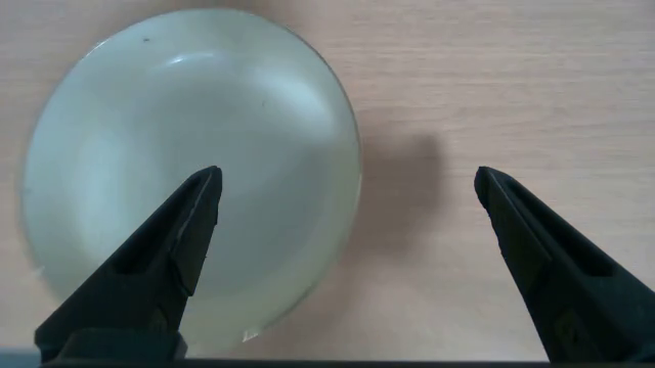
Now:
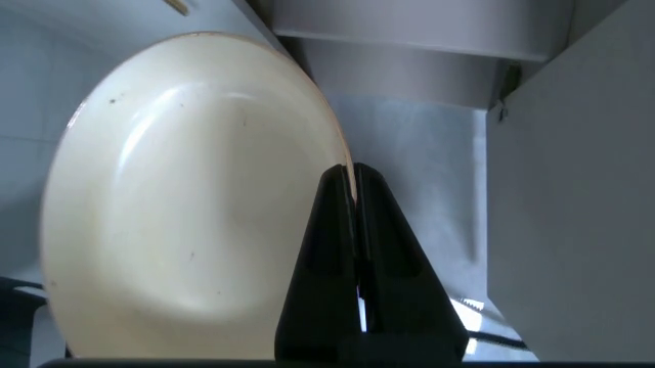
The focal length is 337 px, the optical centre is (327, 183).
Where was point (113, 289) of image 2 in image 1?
out of view
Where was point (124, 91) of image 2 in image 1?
moved
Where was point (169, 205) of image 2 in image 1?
out of view
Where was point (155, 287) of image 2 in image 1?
out of view
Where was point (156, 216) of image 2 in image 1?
out of view
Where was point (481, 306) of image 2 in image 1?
out of view
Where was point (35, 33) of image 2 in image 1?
out of view
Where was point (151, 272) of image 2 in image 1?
out of view
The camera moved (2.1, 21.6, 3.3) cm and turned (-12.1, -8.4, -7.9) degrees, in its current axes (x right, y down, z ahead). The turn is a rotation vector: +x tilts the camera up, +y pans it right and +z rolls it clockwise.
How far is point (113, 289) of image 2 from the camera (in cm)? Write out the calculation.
Match in image 1: out of view, so can't triangulate
Depth by eye ~ 16.8 cm
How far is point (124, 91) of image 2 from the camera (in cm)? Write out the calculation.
Match in image 1: it moved, so can't triangulate
Depth by eye ~ 16.4 cm
